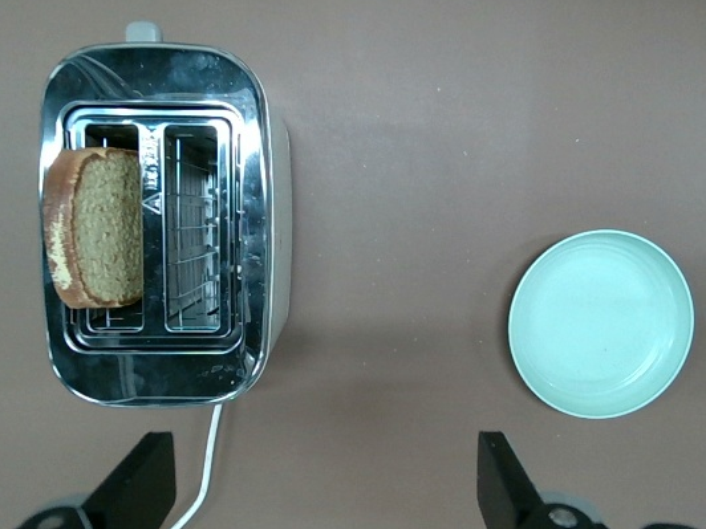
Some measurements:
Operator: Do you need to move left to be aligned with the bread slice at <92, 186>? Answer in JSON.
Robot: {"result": true}
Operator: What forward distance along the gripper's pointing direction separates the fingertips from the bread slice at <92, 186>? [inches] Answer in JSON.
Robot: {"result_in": 6.3}
